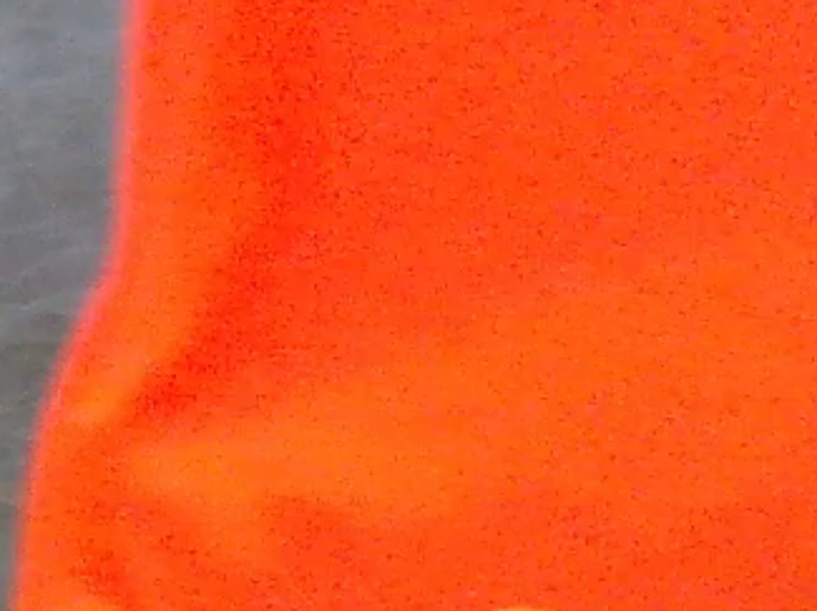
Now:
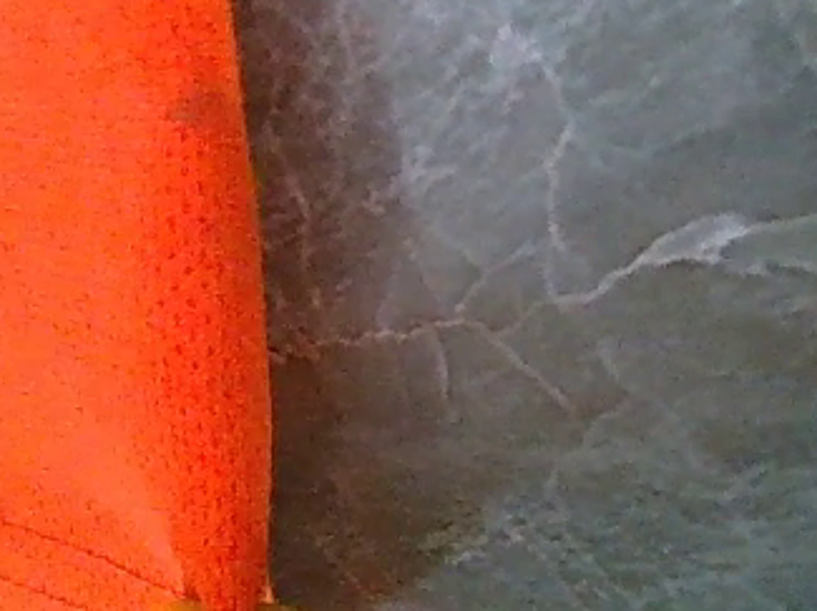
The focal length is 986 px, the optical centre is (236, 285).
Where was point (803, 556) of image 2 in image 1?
out of view
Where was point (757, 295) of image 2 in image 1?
out of view
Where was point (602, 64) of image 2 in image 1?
out of view
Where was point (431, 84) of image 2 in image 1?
out of view
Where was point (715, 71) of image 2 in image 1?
out of view
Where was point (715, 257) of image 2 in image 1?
out of view
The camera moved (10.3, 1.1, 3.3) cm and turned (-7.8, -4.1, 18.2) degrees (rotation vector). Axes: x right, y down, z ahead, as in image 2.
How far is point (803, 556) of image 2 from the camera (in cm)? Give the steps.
Match in image 1: out of view, so can't triangulate
Depth by eye ≈ 6.8 cm
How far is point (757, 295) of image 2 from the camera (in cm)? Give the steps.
Match in image 1: out of view, so can't triangulate
Depth by eye ≈ 6.4 cm
